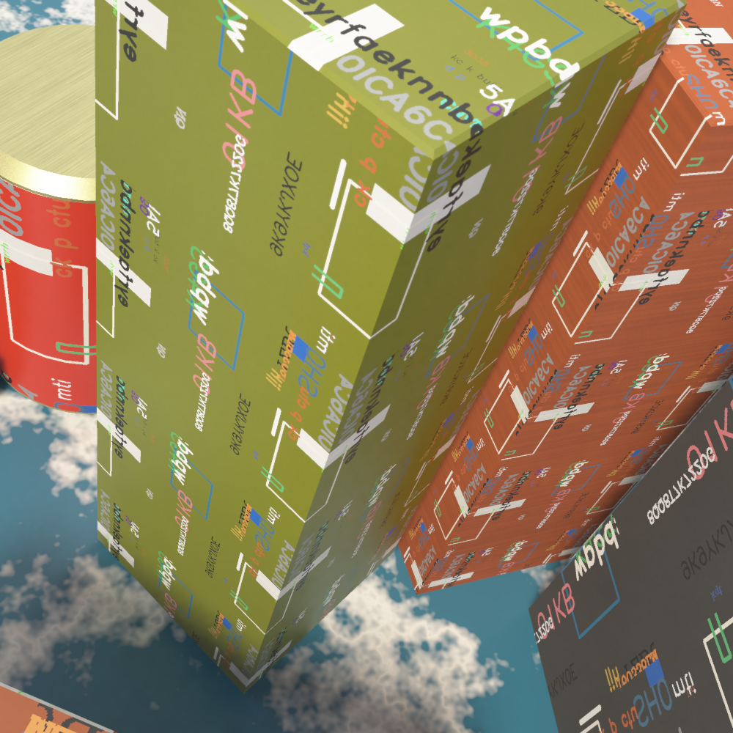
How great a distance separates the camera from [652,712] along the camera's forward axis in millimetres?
253

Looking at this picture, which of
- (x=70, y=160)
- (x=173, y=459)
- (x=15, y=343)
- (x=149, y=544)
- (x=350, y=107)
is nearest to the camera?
(x=350, y=107)

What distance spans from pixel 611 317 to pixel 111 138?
110 mm

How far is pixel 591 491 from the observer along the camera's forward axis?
29.6 cm

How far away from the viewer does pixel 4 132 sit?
0.842 ft

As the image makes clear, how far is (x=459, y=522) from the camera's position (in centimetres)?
28.4

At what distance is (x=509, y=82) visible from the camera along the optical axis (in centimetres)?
13.8

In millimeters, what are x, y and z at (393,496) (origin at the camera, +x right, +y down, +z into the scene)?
(7, 35, 262)

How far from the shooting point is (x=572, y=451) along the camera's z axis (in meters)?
0.266

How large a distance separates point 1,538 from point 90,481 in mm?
33

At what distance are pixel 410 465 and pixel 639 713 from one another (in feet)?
0.300

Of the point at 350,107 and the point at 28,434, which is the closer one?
the point at 350,107

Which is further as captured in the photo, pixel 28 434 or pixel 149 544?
pixel 28 434

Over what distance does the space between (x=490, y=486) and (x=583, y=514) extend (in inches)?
2.29

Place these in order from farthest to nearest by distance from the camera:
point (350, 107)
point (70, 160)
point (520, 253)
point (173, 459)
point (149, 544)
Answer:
point (149, 544)
point (70, 160)
point (173, 459)
point (520, 253)
point (350, 107)

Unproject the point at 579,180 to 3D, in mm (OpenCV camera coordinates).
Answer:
(41, -36, 189)

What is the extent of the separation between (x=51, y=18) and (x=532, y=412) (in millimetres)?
343

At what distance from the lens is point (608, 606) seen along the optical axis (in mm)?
277

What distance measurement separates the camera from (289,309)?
167 millimetres

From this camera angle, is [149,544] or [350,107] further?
[149,544]

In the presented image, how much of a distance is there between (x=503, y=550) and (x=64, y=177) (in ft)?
0.578

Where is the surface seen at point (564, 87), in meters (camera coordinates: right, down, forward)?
(0.030, -0.042, 0.146)

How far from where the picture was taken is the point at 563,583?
0.304 m
